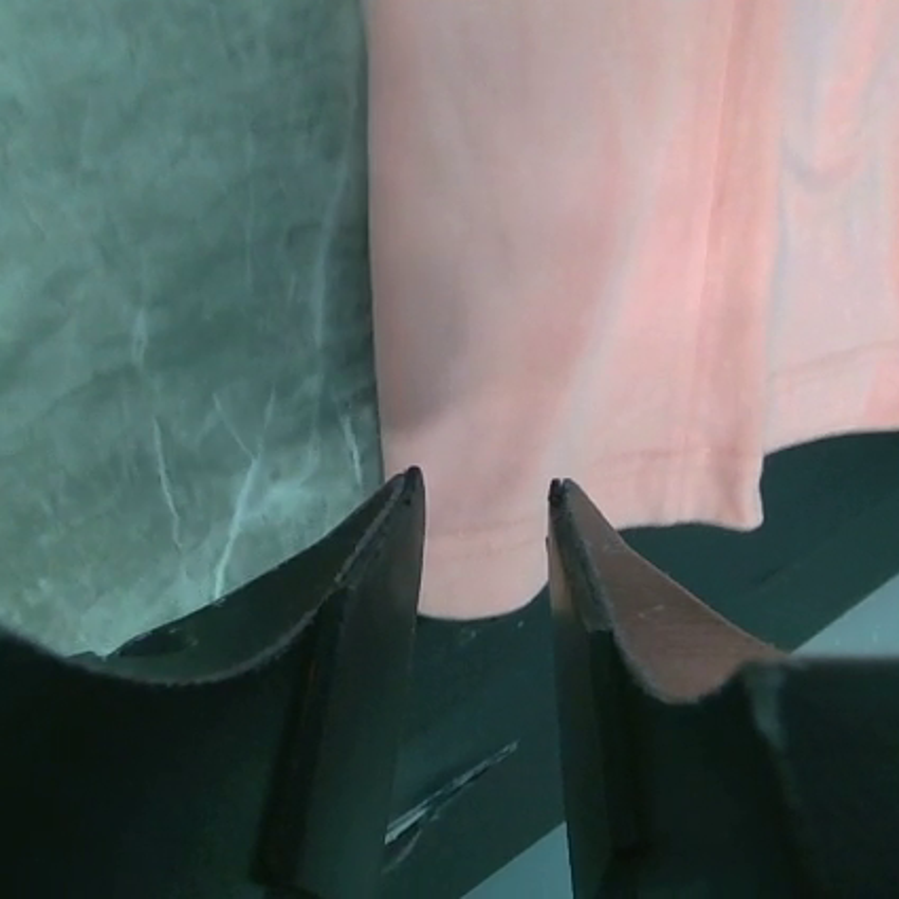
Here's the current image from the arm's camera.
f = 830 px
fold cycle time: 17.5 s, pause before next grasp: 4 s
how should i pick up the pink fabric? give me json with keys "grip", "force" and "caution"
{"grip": "pinch the hem between the two fingertips", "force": "light but firm", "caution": "lift slowly so it doesn't slip or snag"}
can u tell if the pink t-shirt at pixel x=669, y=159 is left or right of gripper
Right.
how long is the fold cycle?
the fold cycle is 17.5 s.
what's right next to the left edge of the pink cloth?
a creased, greenish surface is right next to its left edge.
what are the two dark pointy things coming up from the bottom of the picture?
they're the two fingers of the gripper.
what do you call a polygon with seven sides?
a seven-sided polygon is called a heptagon.
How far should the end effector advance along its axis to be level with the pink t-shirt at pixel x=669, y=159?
105 millimeters.
